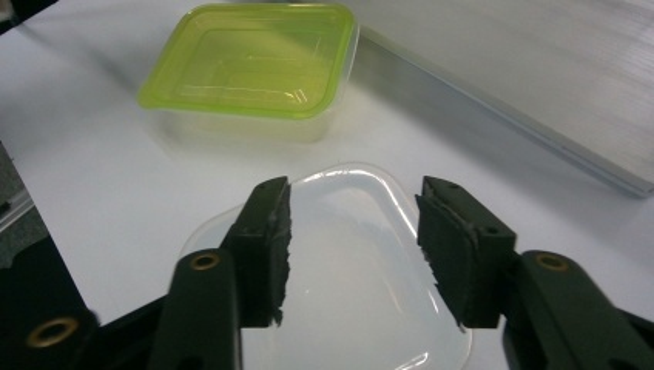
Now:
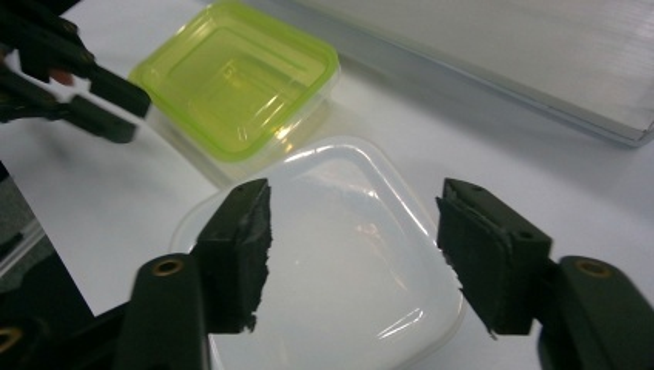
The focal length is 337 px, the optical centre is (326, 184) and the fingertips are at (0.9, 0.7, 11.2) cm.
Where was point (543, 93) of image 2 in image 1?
[560, 134]
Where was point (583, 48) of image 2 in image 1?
[602, 92]
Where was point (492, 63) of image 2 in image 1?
[511, 97]
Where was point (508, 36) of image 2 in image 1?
[528, 70]
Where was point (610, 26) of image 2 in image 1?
[630, 73]
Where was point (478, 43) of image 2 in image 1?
[498, 74]
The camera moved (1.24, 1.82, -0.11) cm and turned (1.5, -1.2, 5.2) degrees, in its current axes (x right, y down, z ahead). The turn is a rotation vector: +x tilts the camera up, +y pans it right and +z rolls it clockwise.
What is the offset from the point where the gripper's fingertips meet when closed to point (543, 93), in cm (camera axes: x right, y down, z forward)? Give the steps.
Same point in image 1: (560, 134)
Lens distortion: small
With the camera's turn undone = (560, 134) rotated by (-1.5, 1.2, -5.2) degrees = (564, 121)
Disparity in y = 121 − 93 = 28 px
Pixels from centre = 121 − 184 = -63 px
Depth = (focal length × move down − pixels from centre × move ahead) / disparity = (337 × 1.82 − (-63) × (-0.11)) / 28 = (613.34 − 6.93) / 28 = 606.41 / 28 = 21.7 cm
Right of the camera ≈ 14.2 cm
Down from the camera ≈ -5.9 cm
From the fingertips = (right, down, depth) − fingertips = (14.2, -5.9, 21.7) − (0.9, 0.7, 11.2) = (13.3, -6.6, 10.5) cm
Between the fingers? no
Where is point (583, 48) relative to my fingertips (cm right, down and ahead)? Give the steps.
Same point in image 1: (602, 92)
Lens distortion: small
With the camera's turn undone = (602, 92) rotated by (-1.5, 1.2, -5.2) degrees = (603, 75)
Disparity in y = 75 − 48 = 27 px
Pixels from centre = 75 − 184 = -109 px
Depth = (focal length × move down − pixels from centre × move ahead) / disparity = (337 × 1.82 − (-109) × (-0.11)) / 27 = (613.34 − 11.99) / 27 = 601.35 / 27 = 22.3 cm
Right of the camera ≈ 17.3 cm
Down from the camera ≈ -9.1 cm
From the fingertips = (right, down, depth) − fingertips = (17.3, -9.1, 22.3) − (0.9, 0.7, 11.2) = (16.4, -9.8, 11.1) cm
Between the fingers? no
